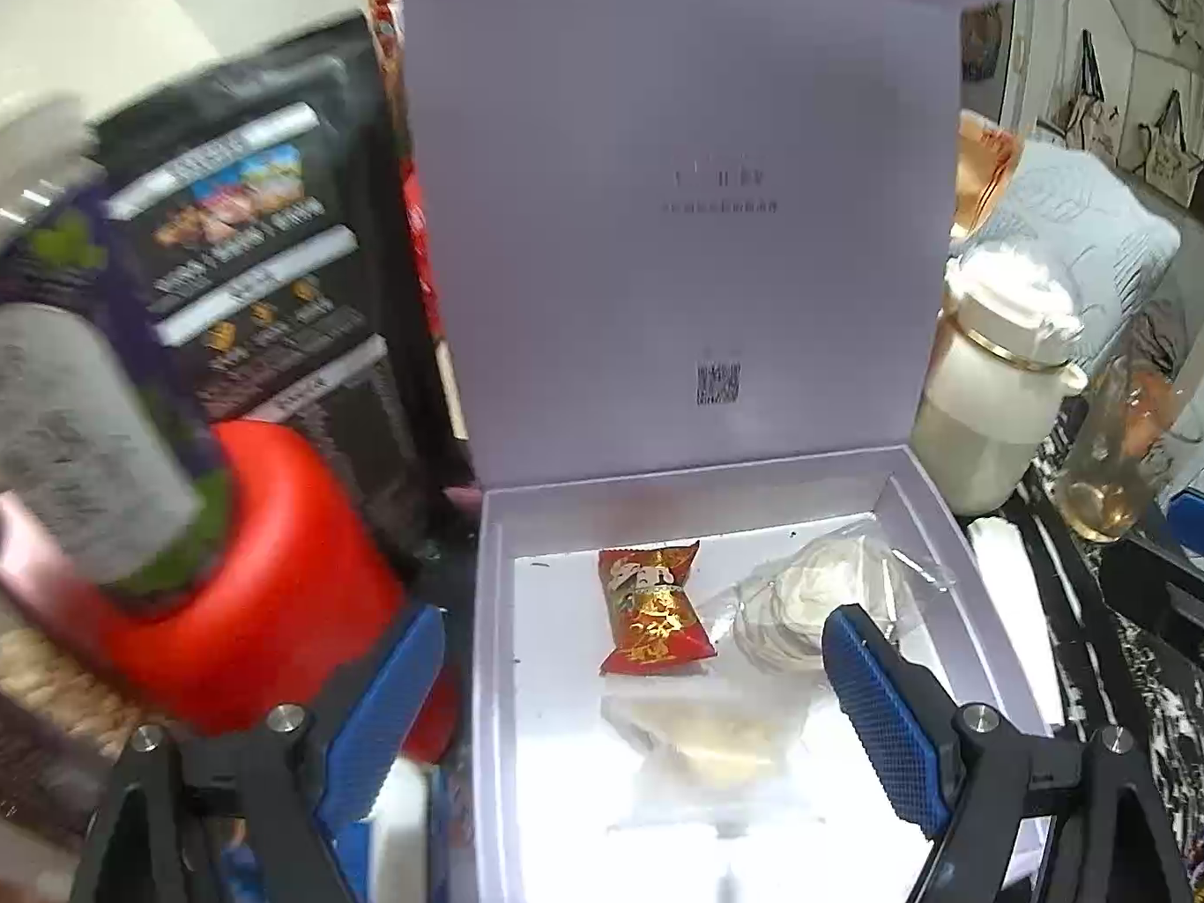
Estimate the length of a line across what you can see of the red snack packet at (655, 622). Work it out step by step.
True size ≈ 5.8 cm
Edge pixels: (651, 549), (659, 674)
Apparent size = √((659 − 651)² + (674 − 549)²) = 125 px
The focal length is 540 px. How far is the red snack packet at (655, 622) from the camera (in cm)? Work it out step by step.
Depth = focal length × true size / apparent size = 540 × 5.8 / 125 = 25.1 cm
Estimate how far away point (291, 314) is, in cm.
16.8
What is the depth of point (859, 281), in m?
0.206
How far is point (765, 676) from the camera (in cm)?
23.2
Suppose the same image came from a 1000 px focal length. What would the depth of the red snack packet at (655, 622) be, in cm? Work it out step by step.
Depth = focal length × true size / apparent size = 1000 × 5.8 / 125 = 46.4 cm
